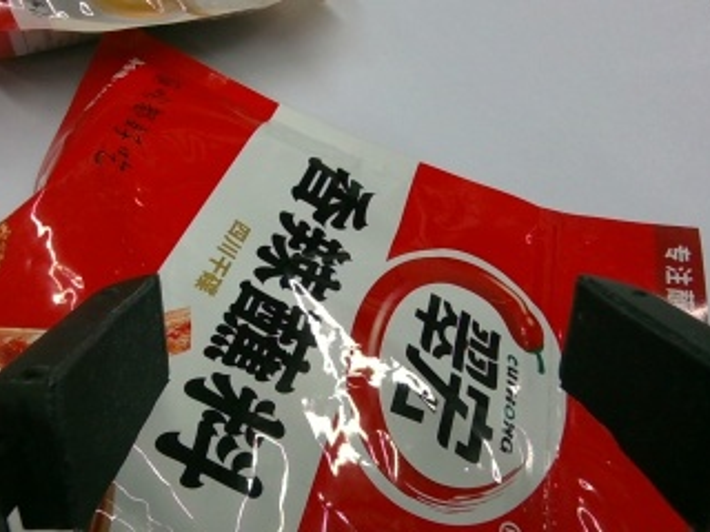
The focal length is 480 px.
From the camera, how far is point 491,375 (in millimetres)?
140

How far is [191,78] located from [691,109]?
0.248 m

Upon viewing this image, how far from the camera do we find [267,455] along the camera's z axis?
0.373ft

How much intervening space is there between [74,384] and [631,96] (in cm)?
27.9

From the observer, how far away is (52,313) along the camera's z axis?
10.3 centimetres

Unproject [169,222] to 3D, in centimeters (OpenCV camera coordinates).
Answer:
(-5.1, -1.2, 13.0)

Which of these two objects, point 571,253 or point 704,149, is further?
point 704,149

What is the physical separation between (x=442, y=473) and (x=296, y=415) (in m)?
0.039

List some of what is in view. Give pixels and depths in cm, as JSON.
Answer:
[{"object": "red pouch", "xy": [331, 333], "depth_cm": 13.5}]

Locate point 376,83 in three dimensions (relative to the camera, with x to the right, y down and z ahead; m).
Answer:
(0.009, -0.080, 0.210)

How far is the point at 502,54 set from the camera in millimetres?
245

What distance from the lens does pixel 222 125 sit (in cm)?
15.4

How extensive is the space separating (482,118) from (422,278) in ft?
0.315

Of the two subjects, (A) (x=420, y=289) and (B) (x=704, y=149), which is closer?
(A) (x=420, y=289)

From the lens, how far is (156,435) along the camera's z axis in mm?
105

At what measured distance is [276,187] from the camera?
15.3 centimetres

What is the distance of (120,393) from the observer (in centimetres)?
7.1

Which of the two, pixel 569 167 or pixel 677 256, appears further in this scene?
pixel 569 167
